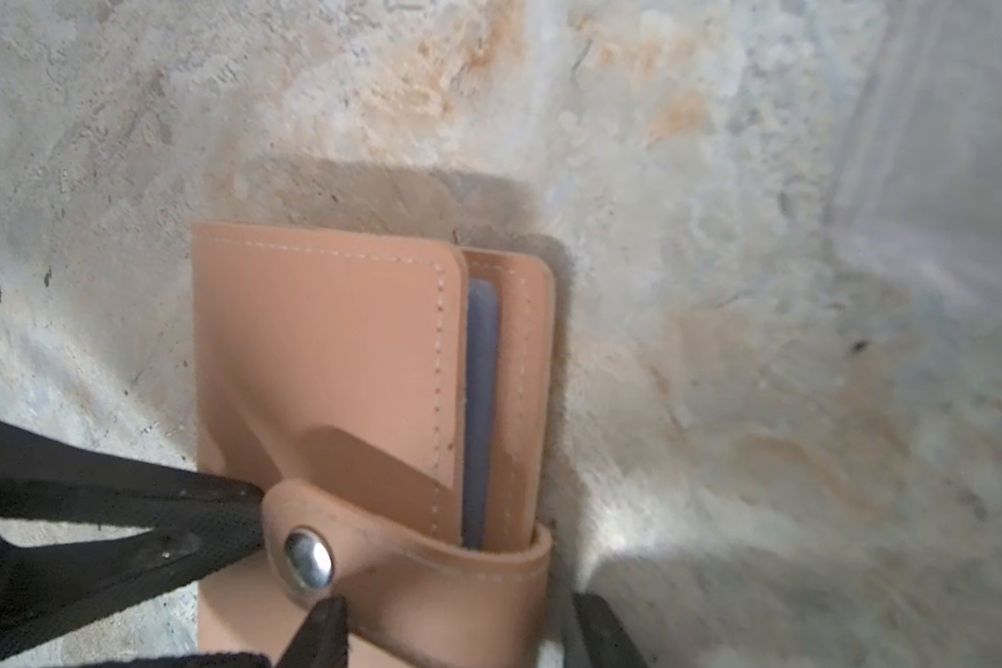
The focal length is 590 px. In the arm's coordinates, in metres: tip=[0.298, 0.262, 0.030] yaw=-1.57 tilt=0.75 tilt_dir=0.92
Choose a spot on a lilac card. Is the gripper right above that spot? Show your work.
Lilac card: at (480, 366)
Where the gripper would land: (449, 634)
Offset right in the image ≈ 0.004 m
Offset up in the image ≈ 0.039 m
Image right, in the arm's axes = (cos(yaw), sin(yaw)) = (cos(-1.57), sin(-1.57)) = (0.001, -1.000)
Image up, in the arm's axes = (-sin(yaw), cos(yaw)) = (1.000, 0.001)
Move = offset right × image right + offset up × image up = 0.004 × (0.001, -1.000) + 0.039 × (1.000, 0.001) = (0.039, -0.004) m
Goal = tip + move = (0.298, 0.262) + (0.039, -0.004) = (0.337, 0.258) m
Length of the move = √(0.039² + (-0.004)²) = 0.039 m
Lined up (within 0.02 m)? 0.039 ≥ 0.02, so no
